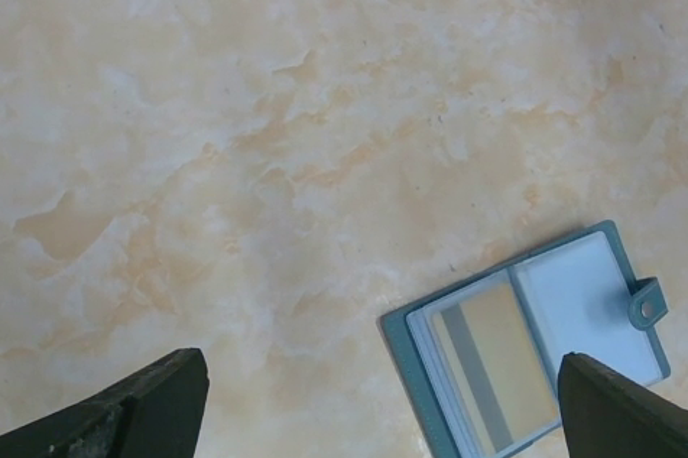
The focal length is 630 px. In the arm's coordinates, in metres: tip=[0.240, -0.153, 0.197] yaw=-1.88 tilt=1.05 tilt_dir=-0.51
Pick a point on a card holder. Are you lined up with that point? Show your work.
Card holder: pixel (529, 354)
Where the gripper would land if it went straight down: (260, 376)
Offset right in the image: about 0.153 m
Offset up in the image: about 0.013 m
Image right, in the arm's axes = (cos(yaw), sin(yaw)) = (cos(-1.88), sin(-1.88)) = (-0.304, -0.953)
Image up, in the arm's axes = (-sin(yaw), cos(yaw)) = (0.953, -0.304)
Move = offset right * image right + offset up * image up = 0.153 * (-0.304, -0.953) + 0.013 * (0.953, -0.304) = (-0.034, -0.150) m
New position = tip + move = (0.240, -0.153) + (-0.034, -0.150) = (0.206, -0.303) m
Distance to move = sqrt((-0.034)^2 + (-0.150)^2) = 0.154 m
Lined up (within 0.02 m)? 0.154 >= 0.02, so no
